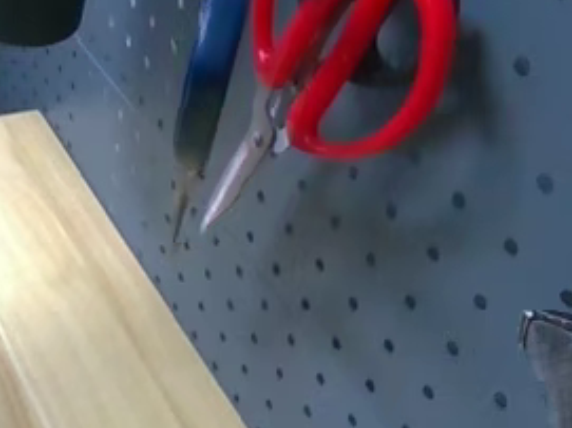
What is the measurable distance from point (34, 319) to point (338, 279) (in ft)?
0.683

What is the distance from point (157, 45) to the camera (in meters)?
0.433

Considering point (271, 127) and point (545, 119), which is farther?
point (271, 127)

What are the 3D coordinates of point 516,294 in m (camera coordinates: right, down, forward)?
(0.069, 0.025, 0.263)

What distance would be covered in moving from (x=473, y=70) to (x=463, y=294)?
72 mm

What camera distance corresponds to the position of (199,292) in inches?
17.78

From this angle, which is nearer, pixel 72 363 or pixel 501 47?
pixel 501 47

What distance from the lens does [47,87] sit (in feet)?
1.976

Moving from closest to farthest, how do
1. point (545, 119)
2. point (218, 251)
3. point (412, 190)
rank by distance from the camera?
point (545, 119) < point (412, 190) < point (218, 251)

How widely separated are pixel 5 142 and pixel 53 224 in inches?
3.85

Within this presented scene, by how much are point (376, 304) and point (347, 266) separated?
2.0 centimetres

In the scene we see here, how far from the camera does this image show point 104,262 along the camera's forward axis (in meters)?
0.510

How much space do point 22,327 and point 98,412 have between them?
0.073 metres

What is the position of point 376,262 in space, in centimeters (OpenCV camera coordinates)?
(3.3, 1.8, 31.5)

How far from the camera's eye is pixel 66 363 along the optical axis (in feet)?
1.444

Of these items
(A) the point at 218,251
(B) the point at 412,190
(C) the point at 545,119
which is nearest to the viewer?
(C) the point at 545,119

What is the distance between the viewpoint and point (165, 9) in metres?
0.414

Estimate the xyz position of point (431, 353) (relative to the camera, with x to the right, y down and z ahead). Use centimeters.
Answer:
(5.0, 4.9, 30.1)

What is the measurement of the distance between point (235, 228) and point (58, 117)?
0.252 metres

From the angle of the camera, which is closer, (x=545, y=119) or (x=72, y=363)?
(x=545, y=119)

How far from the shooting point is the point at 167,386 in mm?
442

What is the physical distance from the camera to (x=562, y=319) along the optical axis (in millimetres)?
105

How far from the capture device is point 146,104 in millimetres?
461
